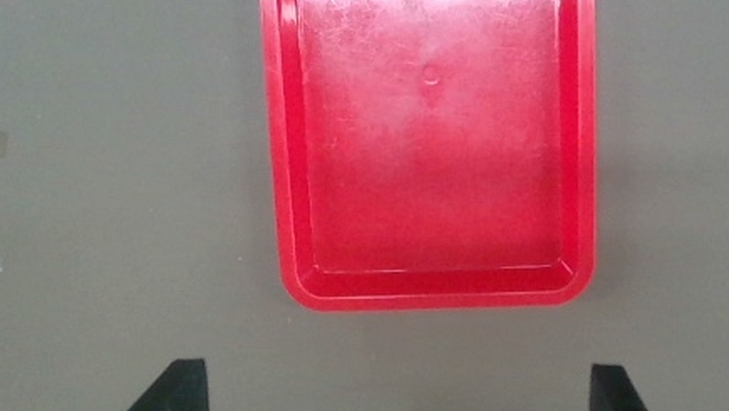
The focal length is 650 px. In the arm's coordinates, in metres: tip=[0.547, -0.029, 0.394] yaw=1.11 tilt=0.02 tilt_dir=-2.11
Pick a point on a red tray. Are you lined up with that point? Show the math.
Red tray: at (428, 22)
Where the gripper would land: (441, 158)
Offset right in the picture ≈ -0.009 m
Offset up in the picture ≈ 0.115 m
Picture right, in the arm's axes = (cos(yaw), sin(yaw)) = (cos(1.11), sin(1.11)) = (0.445, 0.896)
Picture up, in the arm's axes = (-sin(yaw), cos(yaw)) = (-0.896, 0.445)
Move = offset right × picture right + offset up × picture up = -0.009 × (0.445, 0.896) + 0.115 × (-0.896, 0.445) = (-0.107, 0.043) m
New position = tip + move = (0.547, -0.029) + (-0.107, 0.043) = (0.440, 0.014) m
Distance to move = √((-0.107)² + 0.043²) = 0.115 m
Lined up (within 0.02 m)? 0.115 ≥ 0.02, so no
